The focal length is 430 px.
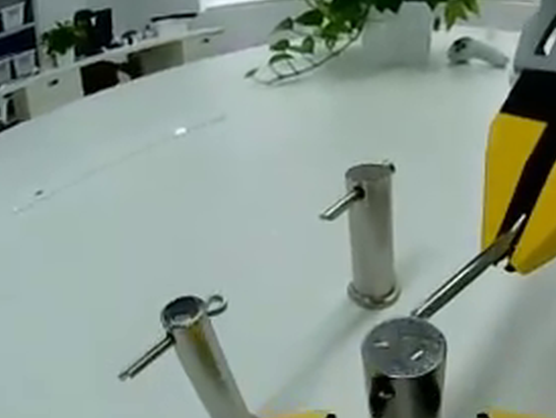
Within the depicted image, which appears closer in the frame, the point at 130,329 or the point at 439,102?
the point at 130,329

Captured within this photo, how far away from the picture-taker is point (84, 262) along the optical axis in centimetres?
27.4

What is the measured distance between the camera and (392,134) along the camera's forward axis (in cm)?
40.9

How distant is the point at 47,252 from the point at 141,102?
49.8 centimetres

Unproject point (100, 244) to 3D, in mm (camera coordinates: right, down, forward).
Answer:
(-131, 23, 293)

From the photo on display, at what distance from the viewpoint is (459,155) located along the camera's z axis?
348 mm

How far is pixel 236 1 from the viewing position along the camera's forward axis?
3496 millimetres

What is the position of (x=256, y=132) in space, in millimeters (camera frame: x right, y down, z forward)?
(-25, -82, 468)

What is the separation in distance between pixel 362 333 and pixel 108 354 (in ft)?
0.410

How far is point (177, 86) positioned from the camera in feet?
2.722

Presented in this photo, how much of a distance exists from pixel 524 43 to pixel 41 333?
10.86 inches

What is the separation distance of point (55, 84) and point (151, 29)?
4.720 feet

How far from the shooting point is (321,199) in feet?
0.993

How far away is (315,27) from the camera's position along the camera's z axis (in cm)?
70.9

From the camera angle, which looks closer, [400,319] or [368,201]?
[400,319]

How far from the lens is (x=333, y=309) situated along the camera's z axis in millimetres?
200

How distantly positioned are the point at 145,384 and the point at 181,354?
0.246ft

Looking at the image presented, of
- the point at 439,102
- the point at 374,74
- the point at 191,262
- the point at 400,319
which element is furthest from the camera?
the point at 374,74

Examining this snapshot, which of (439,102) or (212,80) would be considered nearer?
(439,102)

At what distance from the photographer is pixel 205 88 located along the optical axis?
29.68 inches

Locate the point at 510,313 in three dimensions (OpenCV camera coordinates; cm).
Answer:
(10.6, 4.9, 17.4)

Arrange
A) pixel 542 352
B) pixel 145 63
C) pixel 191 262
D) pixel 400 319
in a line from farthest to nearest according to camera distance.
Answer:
pixel 145 63 > pixel 191 262 > pixel 542 352 > pixel 400 319

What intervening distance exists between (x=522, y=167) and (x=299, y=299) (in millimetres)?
129
